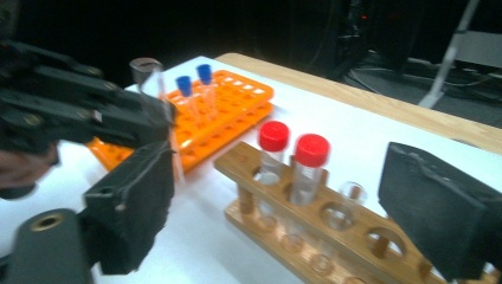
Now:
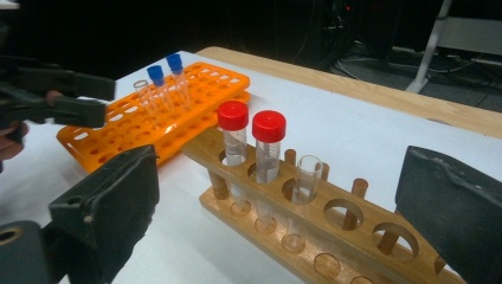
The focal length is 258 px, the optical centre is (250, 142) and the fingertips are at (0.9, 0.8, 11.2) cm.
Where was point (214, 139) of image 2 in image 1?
[246, 155]
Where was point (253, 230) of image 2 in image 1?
[280, 247]
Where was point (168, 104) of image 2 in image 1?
[193, 112]
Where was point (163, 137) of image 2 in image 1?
[188, 146]
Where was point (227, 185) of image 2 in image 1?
[255, 200]
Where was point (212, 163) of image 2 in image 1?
[244, 179]
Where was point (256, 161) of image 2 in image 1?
[293, 182]
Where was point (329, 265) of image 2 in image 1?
out of view
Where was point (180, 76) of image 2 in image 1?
[208, 86]
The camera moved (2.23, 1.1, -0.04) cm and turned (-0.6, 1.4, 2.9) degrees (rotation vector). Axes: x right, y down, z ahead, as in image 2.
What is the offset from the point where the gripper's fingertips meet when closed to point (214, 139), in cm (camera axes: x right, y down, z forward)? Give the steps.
In image 1: (246, 155)
Lens distortion: small
With the camera's turn undone = (246, 155) rotated by (0.6, -1.4, -2.9) degrees = (240, 153)
Shift in x = 240 - 214 = 26 px
Pixels from centre = 240 - 250 = -10 px
Depth = (focal length * move right - pixels from centre * move ahead) / shift = (258 * 2.23 - (-10) * (-0.04)) / 26 = (575.34 - 0.4) / 26 = 574.94 / 26 = 22.1 cm
Right of the camera = (x - centre x) * depth / focal length = (214 - 250) * 22.1 / 258 = -3.1 cm
Down from the camera = (y - centre y) * depth / focal length = (139 - 142) * 22.1 / 258 = -0.3 cm
Offset = (right, down, depth) - fingertips = (-3.1, -0.3, 22.1) - (0.9, 0.8, 11.2) = (-4.0, -1.1, 10.9) cm
If I closed now, would that point be between the fingertips? no
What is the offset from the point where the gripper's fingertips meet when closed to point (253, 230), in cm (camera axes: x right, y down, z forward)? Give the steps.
In image 1: (280, 247)
Lens distortion: small
With the camera's turn undone = (280, 247) rotated by (0.6, -1.4, -2.9) degrees = (279, 242)
Shift in x = 279 - 253 = 26 px
Pixels from centre = 279 - 250 = 29 px
Depth = (focal length * move right - pixels from centre * move ahead) / shift = (258 * 2.23 - 29 * (-0.04)) / 26 = (575.34 - (-1.16)) / 26 = 576.5 / 26 = 22.2 cm
Right of the camera = (x - centre x) * depth / focal length = (253 - 250) * 22.2 / 258 = 0.3 cm
Down from the camera = (y - centre y) * depth / focal length = (230 - 142) * 22.2 / 258 = 7.6 cm
Offset = (right, down, depth) - fingertips = (0.3, 7.6, 22.2) - (0.9, 0.8, 11.2) = (-0.6, 6.8, 11.0) cm
If I closed now, would that point be between the fingertips? no
